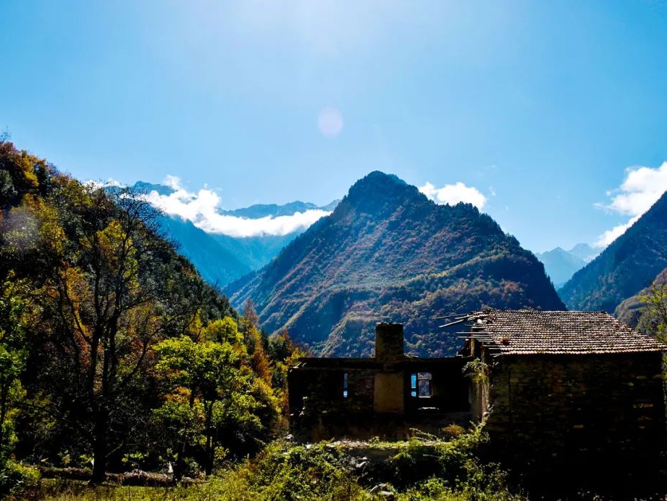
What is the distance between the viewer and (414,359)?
17.6 meters

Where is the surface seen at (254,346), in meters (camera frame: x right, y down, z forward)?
(-10.08, 12.33, 53.75)

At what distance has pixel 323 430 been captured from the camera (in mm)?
16384

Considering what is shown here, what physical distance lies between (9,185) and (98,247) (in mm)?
41444

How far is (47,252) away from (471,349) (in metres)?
16.8

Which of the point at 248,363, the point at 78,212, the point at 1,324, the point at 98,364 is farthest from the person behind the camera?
the point at 248,363

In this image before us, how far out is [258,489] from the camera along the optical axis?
941cm

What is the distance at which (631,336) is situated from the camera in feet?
44.3

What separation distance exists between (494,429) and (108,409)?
40.9 feet

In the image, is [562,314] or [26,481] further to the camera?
[562,314]

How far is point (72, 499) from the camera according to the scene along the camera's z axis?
10888 millimetres

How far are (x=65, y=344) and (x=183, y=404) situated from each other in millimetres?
5084

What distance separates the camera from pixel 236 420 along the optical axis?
19950 millimetres

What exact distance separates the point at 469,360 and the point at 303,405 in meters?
7.33

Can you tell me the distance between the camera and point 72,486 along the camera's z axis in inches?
518

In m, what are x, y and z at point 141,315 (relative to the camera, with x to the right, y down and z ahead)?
(-7.76, 2.62, 17.19)

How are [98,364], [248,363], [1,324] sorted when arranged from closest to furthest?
[1,324] → [98,364] → [248,363]

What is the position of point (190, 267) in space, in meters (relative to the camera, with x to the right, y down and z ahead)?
(-25.71, 3.14, 75.80)

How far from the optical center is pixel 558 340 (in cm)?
1328

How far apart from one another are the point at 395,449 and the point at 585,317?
9792 mm

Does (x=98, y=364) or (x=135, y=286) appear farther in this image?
(x=98, y=364)

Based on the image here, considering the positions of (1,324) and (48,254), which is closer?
(1,324)

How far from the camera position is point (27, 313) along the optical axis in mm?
14552
